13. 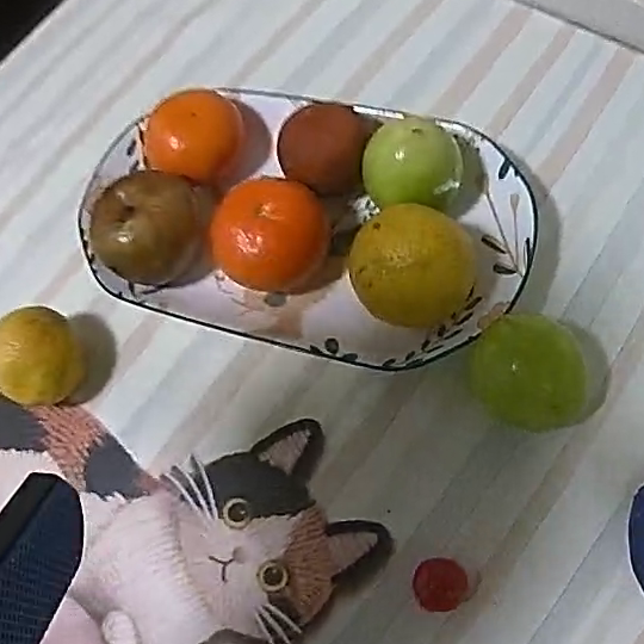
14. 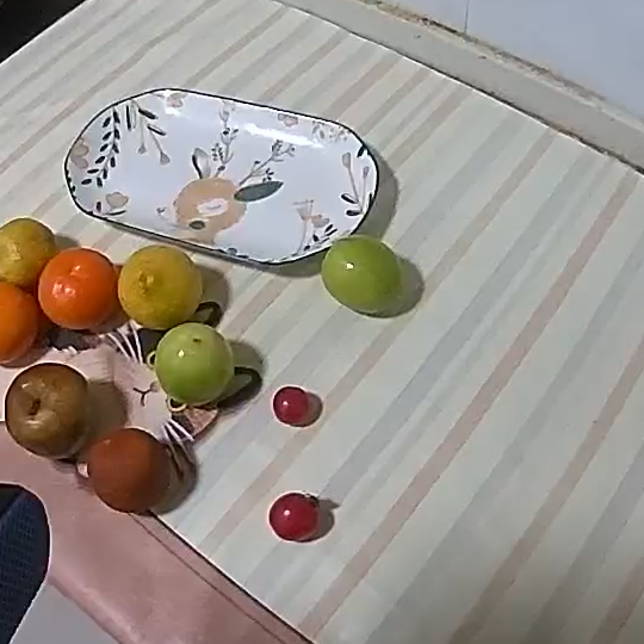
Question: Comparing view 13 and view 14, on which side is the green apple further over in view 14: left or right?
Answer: Left

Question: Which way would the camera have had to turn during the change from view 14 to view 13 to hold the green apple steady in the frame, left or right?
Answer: Right

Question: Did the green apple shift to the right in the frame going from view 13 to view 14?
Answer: No

